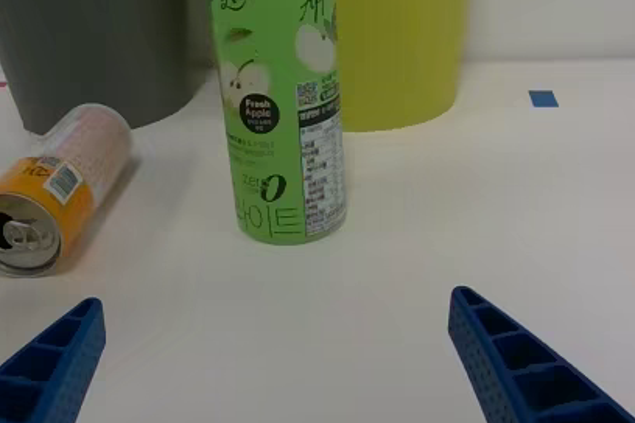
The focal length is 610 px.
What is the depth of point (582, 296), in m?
0.278
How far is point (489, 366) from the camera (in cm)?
11.8
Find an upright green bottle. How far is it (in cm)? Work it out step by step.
Position in the image: (279, 53)
Endpoints: (214, 42), (334, 30)
Size in the image = √((334 - 214)² + (42 - 30)²) = 121 px
Actual size ≈ 6.0 cm
Distance from the camera = focal length · actual size / size in the image = 610 · 6.0 / 121 = 30.2 cm
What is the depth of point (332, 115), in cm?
31.6
